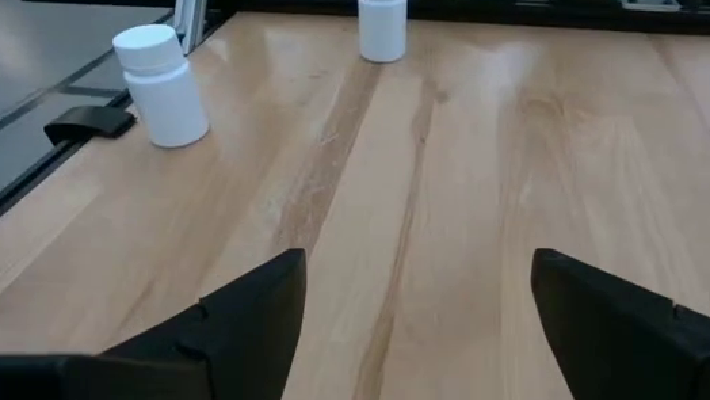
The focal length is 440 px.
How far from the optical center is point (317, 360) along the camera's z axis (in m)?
0.183

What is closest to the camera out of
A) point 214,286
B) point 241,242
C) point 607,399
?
point 607,399

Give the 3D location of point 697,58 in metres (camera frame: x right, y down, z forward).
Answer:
(0.296, -0.122, 0.359)

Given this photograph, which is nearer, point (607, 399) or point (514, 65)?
point (607, 399)

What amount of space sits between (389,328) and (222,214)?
0.117 m

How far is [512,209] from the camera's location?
24.0 cm

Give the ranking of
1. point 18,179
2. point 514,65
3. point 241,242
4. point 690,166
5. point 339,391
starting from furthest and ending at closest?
point 514,65 > point 18,179 > point 690,166 > point 241,242 > point 339,391

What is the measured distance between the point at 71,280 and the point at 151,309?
0.050 metres

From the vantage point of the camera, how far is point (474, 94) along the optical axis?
1.092 feet

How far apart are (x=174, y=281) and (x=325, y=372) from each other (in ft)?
0.296

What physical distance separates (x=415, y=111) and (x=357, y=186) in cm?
9.2

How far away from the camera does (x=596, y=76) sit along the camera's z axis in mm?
345

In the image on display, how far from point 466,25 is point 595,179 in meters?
0.243

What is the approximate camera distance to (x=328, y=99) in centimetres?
33.6

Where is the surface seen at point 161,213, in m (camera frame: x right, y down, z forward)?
(-0.110, 0.008, 0.253)

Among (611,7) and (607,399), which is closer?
(607,399)

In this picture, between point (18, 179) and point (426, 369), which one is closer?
point (426, 369)

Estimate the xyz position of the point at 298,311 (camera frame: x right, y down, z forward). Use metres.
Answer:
(-0.013, 0.025, 0.100)

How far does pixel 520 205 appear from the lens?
24.1 centimetres

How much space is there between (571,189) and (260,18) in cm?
36.8

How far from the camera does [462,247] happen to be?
22.2 cm

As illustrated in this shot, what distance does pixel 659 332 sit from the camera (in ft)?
0.205

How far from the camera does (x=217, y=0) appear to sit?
0.471 meters
